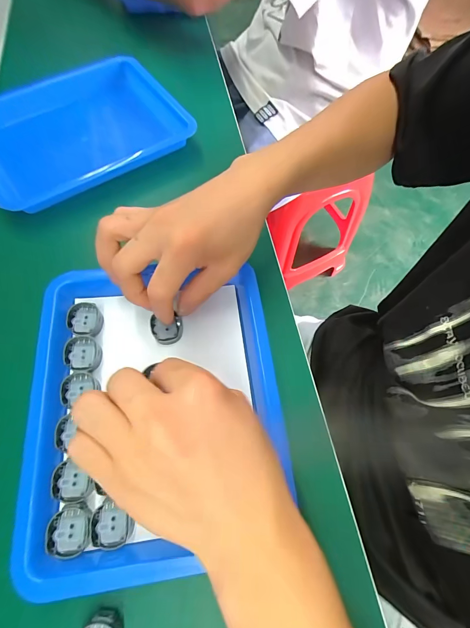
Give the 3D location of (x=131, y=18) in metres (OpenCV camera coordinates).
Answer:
(-0.167, -0.479, 0.494)

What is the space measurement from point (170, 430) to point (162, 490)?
0.097ft

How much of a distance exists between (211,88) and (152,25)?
134 mm

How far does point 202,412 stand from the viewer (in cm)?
14.4

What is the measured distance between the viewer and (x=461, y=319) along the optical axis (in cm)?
22.4

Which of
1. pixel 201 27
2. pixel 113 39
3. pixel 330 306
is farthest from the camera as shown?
pixel 330 306

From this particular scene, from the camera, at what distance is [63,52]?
543 mm

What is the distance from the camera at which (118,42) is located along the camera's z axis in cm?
51.3

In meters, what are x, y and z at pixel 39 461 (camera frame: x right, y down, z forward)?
(-0.140, 0.105, 0.218)

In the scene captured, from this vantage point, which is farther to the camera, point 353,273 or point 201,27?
point 353,273

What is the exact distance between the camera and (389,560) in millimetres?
280

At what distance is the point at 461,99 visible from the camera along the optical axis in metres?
0.231

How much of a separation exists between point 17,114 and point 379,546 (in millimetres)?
606

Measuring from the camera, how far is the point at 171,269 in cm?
20.6

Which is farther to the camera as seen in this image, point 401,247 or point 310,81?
point 401,247

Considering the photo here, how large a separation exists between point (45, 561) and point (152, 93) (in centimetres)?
45.6

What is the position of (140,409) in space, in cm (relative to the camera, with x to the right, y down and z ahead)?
(-4.6, 4.6, 14.7)

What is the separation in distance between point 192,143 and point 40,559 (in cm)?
39.1

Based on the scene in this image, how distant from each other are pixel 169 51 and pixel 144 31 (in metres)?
0.052

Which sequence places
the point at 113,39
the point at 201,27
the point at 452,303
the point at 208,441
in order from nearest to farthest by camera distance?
the point at 208,441
the point at 452,303
the point at 201,27
the point at 113,39

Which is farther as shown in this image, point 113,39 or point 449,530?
point 113,39

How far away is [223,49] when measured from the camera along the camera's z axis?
69.2 cm

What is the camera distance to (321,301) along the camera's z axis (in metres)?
1.120
